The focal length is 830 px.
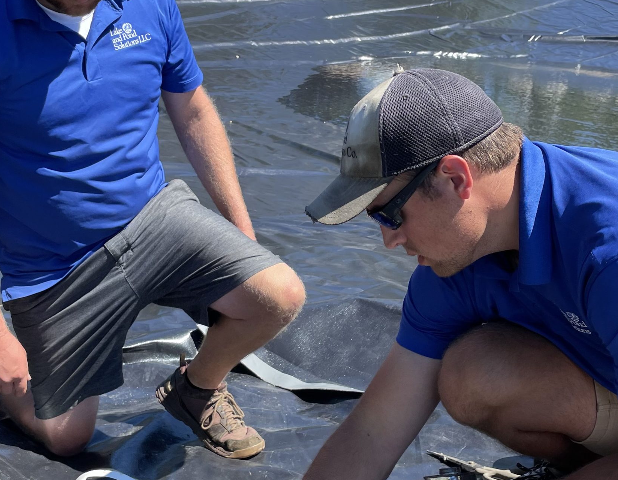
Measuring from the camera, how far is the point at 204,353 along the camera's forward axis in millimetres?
2242

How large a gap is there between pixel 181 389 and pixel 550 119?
423cm

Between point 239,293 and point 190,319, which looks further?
point 190,319

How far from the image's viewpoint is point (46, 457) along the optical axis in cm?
207

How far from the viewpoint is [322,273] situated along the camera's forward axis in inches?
122

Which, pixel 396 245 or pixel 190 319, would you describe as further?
pixel 190 319

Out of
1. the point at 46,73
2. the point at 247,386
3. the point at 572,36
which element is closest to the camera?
the point at 46,73

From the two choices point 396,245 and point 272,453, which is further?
point 272,453

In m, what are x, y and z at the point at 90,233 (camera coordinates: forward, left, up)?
(2.14, 0.56, 0.02)

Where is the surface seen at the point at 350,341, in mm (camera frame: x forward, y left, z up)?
(2681, -133, -329)

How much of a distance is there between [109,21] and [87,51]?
11cm

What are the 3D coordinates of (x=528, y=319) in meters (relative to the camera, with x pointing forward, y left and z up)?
(1.76, -0.47, -0.17)

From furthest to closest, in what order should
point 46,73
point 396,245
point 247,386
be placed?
point 247,386 > point 46,73 > point 396,245

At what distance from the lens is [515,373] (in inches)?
67.6

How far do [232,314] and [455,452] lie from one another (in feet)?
2.30

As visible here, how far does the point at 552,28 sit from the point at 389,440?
7273 mm

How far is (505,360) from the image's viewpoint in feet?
5.62

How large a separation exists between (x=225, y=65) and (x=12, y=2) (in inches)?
169

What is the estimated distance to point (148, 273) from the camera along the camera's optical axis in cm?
222

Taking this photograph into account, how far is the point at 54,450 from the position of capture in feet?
6.86

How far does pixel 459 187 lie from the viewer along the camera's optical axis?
146 cm

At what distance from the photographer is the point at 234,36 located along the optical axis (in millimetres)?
6788

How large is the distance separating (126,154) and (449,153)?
1020 millimetres
